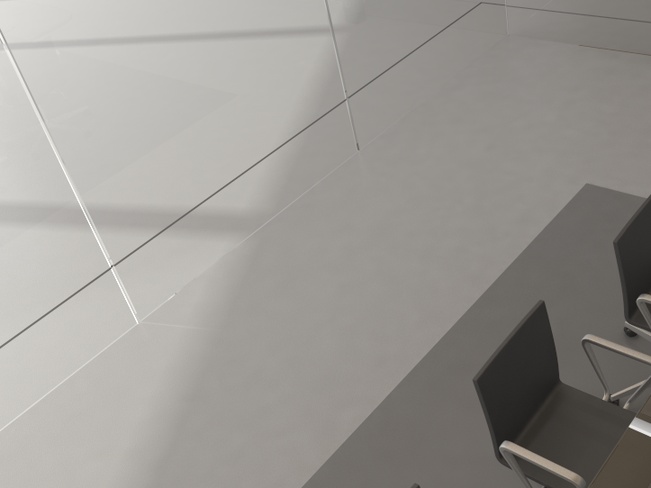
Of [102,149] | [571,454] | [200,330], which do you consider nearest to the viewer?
[571,454]

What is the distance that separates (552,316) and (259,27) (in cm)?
220

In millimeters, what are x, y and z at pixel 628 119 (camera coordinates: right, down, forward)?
(1906, -783, 4951)

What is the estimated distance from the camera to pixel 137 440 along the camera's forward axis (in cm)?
370

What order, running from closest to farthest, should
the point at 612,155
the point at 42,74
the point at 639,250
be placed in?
the point at 639,250, the point at 42,74, the point at 612,155

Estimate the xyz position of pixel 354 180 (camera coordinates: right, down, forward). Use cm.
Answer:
(18, -40, 506)

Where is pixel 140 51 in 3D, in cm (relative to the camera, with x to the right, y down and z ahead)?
(-90, -93, 391)

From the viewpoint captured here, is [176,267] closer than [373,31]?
Yes

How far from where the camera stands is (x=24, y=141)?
142 inches

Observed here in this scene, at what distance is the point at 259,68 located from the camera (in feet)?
14.8

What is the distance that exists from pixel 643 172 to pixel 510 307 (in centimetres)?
132

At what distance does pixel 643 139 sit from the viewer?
15.6ft

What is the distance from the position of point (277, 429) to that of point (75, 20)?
2.05 meters

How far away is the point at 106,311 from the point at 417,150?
7.27 ft

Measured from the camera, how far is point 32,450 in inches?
149

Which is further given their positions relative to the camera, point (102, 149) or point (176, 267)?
point (176, 267)

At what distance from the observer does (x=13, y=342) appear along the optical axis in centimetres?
386

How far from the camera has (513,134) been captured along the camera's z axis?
16.7 feet

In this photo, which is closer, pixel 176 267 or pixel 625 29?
pixel 176 267

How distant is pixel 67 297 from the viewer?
4.01 m

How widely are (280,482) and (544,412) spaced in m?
1.17

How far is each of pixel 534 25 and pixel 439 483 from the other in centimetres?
407

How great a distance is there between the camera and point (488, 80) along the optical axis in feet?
18.8
